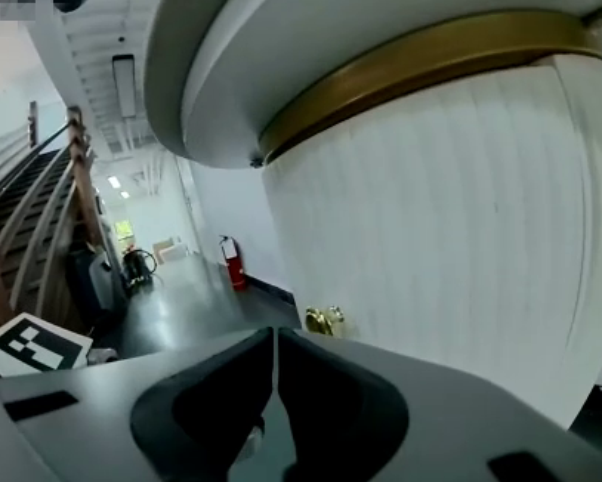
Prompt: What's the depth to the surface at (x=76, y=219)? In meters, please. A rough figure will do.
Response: 1.66 m.

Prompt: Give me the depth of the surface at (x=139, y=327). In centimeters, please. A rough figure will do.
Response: 158 cm.

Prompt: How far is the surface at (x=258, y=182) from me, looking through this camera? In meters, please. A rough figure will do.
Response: 1.31 m.

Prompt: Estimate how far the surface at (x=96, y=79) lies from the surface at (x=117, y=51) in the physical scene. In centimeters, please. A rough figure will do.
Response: 59 cm.

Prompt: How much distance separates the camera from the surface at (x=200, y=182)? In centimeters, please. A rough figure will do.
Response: 248 cm.

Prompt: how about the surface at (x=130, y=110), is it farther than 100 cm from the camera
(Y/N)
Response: Y.

